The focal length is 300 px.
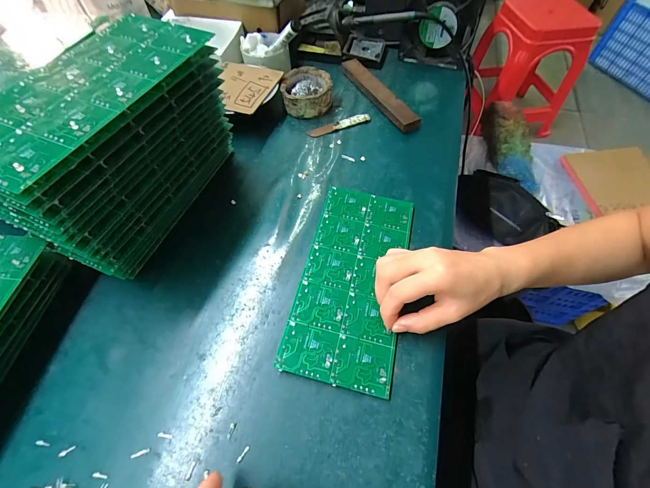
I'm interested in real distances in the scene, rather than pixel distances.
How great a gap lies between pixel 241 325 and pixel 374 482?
17.8cm

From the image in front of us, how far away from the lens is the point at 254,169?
436 mm

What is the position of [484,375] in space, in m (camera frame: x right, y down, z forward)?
(0.207, 0.171, 0.396)

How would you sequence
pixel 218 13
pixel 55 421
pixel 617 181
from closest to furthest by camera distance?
pixel 55 421
pixel 218 13
pixel 617 181

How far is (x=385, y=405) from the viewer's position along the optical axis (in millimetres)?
269

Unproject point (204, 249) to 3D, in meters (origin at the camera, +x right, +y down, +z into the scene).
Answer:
(-0.145, 0.007, 0.368)

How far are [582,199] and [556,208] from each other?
0.269 feet

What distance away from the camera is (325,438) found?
10.18 inches

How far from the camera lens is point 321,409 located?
0.271 meters

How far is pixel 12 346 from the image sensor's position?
0.972ft

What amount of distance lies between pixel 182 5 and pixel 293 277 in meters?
0.612

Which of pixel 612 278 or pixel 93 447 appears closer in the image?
pixel 93 447

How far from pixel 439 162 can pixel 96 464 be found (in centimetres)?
50.2

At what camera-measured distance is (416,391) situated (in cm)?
27.4

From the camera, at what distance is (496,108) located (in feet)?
3.203

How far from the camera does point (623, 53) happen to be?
6.089ft

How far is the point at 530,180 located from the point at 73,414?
100.5 cm

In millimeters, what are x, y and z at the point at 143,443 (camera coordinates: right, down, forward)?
(-156, 171, 262)

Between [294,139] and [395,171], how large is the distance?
0.164m

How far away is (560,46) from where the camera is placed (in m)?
1.282

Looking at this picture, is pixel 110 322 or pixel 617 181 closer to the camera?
pixel 110 322

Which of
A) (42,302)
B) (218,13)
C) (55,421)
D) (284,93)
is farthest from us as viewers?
(218,13)

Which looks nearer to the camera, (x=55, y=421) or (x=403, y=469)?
(x=403, y=469)
